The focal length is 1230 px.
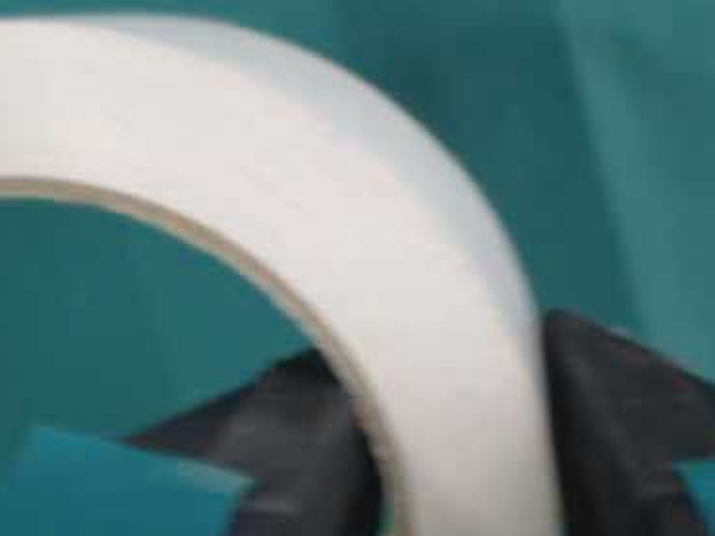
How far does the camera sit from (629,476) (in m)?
0.09

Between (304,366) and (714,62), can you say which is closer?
(304,366)

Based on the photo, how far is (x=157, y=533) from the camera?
0.262ft

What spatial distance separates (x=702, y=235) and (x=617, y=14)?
5.9cm

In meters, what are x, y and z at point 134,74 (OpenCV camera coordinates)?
(-0.019, -0.017, 0.107)

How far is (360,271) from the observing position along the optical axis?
110 millimetres

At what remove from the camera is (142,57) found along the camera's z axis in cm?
10.7

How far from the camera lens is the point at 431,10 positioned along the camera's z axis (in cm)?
30.9

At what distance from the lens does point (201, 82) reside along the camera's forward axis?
10.8 centimetres

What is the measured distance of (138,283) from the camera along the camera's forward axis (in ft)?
1.06

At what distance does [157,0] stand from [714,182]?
148 mm

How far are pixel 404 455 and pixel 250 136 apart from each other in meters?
0.03

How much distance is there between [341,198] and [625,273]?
8.48 inches

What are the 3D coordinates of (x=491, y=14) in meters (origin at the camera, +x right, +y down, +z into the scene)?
(0.034, -0.064, 0.308)

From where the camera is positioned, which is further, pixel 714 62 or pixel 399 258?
pixel 714 62

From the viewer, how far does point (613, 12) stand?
0.997 feet

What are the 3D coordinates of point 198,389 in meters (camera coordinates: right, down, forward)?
(-0.041, 0.031, 0.322)

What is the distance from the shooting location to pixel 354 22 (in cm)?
31.2

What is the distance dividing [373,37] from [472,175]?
0.04 metres
